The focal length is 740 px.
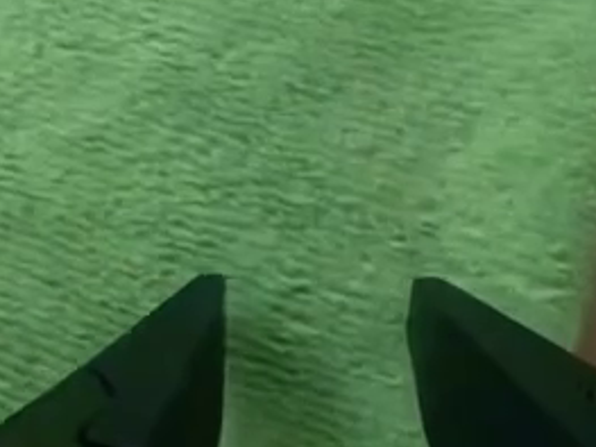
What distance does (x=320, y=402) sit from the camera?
11.4cm

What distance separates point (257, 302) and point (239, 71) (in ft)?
0.123

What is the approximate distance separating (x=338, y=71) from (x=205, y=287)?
43mm

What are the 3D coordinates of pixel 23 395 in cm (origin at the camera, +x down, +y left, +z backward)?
(2.7, 4.3, -11.4)

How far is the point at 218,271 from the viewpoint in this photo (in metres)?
0.116

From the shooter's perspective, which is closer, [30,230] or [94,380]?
[94,380]

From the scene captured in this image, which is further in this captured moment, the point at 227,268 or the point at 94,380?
the point at 227,268

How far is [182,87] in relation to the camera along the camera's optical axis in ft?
0.388

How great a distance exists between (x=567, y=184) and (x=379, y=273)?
0.033m

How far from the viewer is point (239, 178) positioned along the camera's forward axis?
11.7cm

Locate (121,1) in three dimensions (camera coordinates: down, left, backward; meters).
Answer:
(-0.037, 0.030, -0.120)

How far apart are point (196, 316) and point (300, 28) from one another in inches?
2.14

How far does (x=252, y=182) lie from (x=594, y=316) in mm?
57

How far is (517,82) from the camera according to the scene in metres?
0.118

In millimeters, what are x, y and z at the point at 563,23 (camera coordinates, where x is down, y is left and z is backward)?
(-32, -43, -119)

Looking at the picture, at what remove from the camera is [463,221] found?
0.381ft

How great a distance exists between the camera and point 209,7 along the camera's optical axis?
0.119 m

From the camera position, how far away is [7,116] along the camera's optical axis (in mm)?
118

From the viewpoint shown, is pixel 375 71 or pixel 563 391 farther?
pixel 375 71

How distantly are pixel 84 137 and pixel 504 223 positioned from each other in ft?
0.224

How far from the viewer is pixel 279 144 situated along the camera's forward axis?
0.385 ft
